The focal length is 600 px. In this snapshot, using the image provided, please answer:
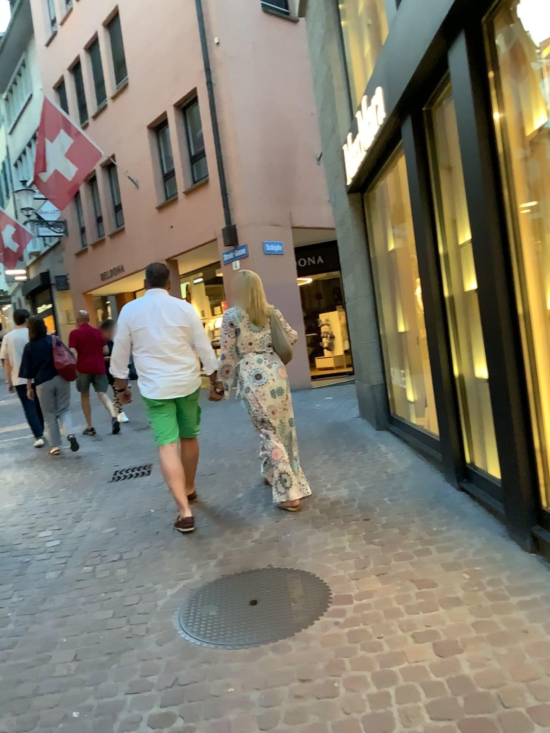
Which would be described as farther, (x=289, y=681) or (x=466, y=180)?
(x=466, y=180)

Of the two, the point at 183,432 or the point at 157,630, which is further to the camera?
the point at 183,432

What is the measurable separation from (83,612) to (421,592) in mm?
1613

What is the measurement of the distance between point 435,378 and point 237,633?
7.32 ft

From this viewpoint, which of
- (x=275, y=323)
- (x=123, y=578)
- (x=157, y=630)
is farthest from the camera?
(x=275, y=323)

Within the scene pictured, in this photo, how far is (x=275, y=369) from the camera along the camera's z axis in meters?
4.16

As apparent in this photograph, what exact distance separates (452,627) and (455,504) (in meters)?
1.38

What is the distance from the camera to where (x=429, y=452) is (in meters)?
4.75

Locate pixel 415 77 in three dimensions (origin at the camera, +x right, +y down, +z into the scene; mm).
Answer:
(811, -1611, 3457)

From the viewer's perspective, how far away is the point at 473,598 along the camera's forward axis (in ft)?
8.32

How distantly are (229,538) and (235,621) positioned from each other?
102cm

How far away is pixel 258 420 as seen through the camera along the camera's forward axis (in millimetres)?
4160

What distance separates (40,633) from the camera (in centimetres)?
280

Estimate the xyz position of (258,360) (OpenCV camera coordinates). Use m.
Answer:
(-0.11, 0.02, 4.17)

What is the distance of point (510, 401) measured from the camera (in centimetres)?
290

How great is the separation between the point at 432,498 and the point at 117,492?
256cm

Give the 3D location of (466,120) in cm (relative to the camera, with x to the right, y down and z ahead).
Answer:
(92, -114, 288)

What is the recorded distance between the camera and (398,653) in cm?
224

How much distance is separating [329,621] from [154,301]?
2331mm

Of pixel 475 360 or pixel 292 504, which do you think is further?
pixel 292 504

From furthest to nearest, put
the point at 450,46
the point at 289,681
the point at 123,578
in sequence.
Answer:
the point at 123,578 → the point at 450,46 → the point at 289,681

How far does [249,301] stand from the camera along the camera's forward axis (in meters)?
4.19

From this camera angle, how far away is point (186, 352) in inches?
157
